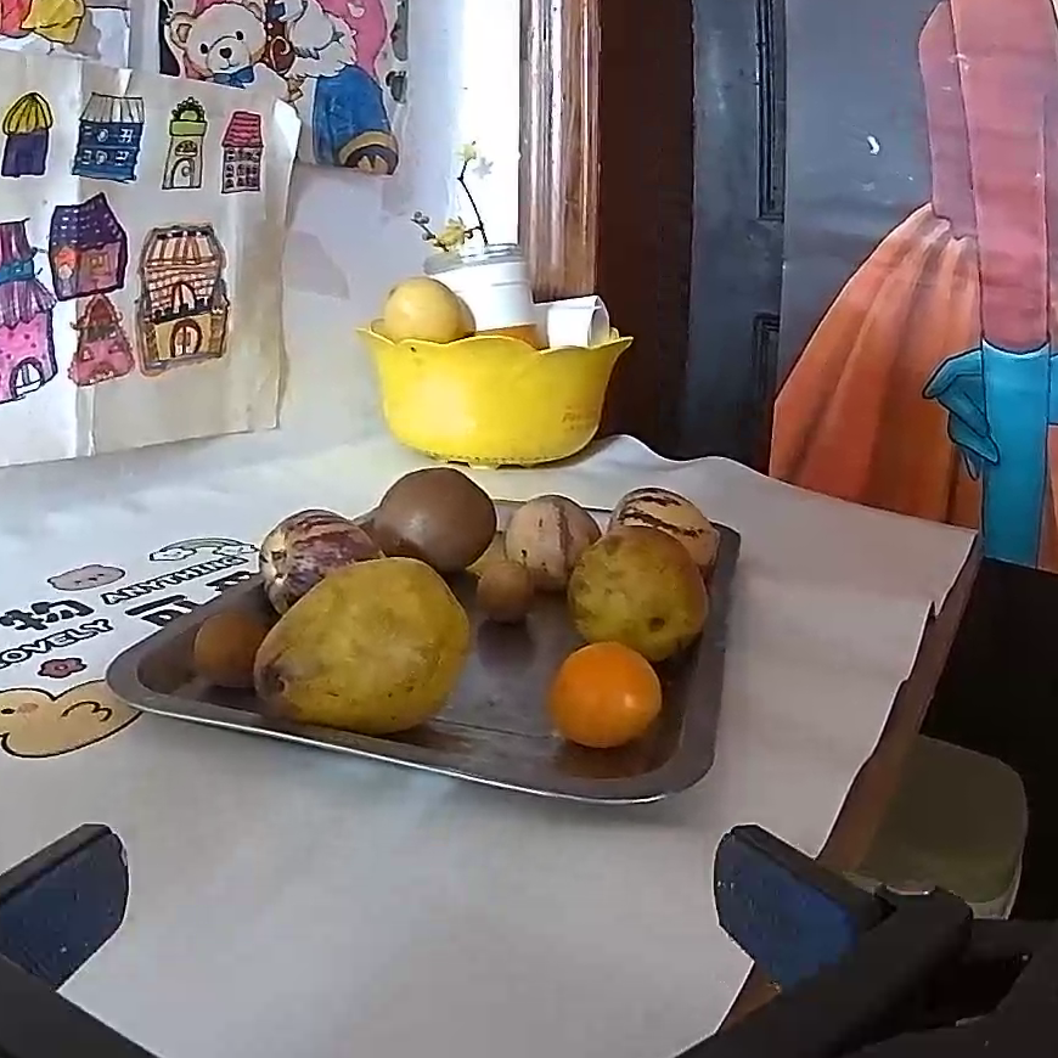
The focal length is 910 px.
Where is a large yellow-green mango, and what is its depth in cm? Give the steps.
Pixel: (364, 643)
Opposite edges: (272, 627), (464, 659)
Span in the image = √((464 - 272)² + (659 - 627)²) = 195 px
Physical span ≈ 6.1 cm
Distance = focal length × physical span / span in the image = 910 × 6.1 / 195 = 28.5 cm
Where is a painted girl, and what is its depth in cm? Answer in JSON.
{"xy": [1054, 262], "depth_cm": 68.2}
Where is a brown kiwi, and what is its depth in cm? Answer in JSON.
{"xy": [435, 522], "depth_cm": 43.9}
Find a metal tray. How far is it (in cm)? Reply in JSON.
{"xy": [667, 763], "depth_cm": 25.6}
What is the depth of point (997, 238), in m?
0.709
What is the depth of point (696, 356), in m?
0.937
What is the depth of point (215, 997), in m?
0.186
